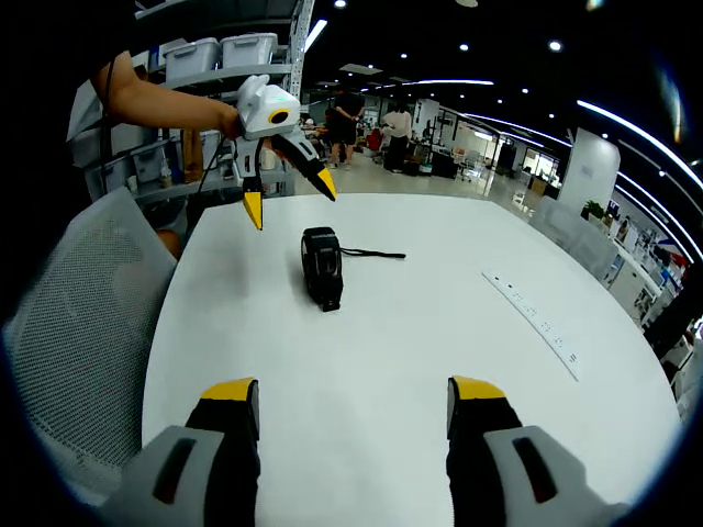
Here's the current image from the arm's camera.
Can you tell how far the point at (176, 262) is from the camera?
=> 0.36 m
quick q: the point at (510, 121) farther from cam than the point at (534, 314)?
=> yep
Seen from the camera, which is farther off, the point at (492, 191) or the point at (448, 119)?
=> the point at (448, 119)
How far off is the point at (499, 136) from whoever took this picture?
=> 4.47 m
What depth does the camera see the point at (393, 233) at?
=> 0.51 m
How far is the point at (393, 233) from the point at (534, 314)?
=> 0.35 m
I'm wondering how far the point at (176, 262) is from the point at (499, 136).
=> 6.83 m
